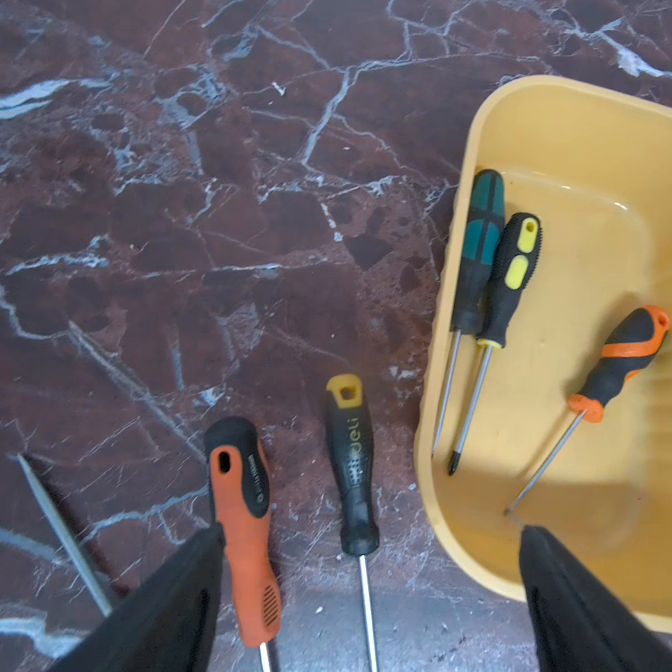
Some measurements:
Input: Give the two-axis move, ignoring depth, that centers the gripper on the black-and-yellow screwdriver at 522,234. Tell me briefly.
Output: 0.093 metres right and 0.035 metres up, then it's aligned.
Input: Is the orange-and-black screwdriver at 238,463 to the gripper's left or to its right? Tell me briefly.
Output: Going by the photo, left.
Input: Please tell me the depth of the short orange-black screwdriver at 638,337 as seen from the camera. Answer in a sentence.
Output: That's 0.224 metres.
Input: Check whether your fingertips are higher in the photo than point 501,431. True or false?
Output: False.
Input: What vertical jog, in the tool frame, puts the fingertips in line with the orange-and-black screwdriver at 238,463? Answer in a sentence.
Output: The up/down offset of the orange-and-black screwdriver at 238,463 from the tool axis, in the tool frame, is 0.049 metres down.
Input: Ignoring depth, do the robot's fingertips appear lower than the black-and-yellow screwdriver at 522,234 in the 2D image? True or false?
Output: True.
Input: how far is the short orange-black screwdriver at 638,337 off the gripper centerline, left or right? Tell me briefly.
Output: 0.159 metres right, roughly.
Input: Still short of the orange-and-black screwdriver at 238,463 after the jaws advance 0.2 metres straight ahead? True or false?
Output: false
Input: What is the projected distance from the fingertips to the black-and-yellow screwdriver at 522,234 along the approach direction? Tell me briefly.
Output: Something like 0.167 metres.
